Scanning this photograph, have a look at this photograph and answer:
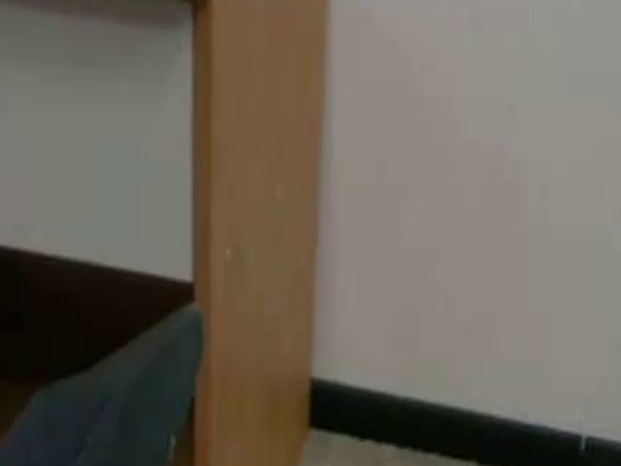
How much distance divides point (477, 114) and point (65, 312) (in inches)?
22.39

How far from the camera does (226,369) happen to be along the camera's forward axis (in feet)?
1.813

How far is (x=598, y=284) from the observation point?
760 mm

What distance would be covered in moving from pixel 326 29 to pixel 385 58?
7.2 centimetres

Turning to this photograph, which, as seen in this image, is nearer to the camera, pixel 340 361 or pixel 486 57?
pixel 486 57

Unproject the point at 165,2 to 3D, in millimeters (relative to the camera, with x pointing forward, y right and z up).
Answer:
(446, -91, 112)

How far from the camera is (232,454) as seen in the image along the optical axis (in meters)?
0.588

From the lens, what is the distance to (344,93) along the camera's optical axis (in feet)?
2.552

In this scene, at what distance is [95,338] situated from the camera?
0.893 metres

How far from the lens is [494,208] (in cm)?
76.8

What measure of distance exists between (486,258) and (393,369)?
0.564 ft

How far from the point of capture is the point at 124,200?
49.9 centimetres

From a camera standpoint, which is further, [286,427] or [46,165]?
[286,427]

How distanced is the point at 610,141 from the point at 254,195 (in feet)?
1.369

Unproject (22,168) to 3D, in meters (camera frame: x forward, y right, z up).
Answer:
(0.511, -0.203, 0.035)

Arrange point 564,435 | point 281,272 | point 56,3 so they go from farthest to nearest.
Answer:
1. point 564,435
2. point 281,272
3. point 56,3

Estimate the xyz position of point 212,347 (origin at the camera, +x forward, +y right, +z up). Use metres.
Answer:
(0.517, -0.071, -0.065)

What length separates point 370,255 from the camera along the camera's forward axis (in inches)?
32.54

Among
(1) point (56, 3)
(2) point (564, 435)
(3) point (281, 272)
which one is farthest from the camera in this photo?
(2) point (564, 435)

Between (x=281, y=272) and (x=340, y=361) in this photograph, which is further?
(x=340, y=361)

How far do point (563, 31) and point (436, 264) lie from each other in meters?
0.258

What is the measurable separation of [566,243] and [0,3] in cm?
59.7

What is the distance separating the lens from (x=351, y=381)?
0.885 metres
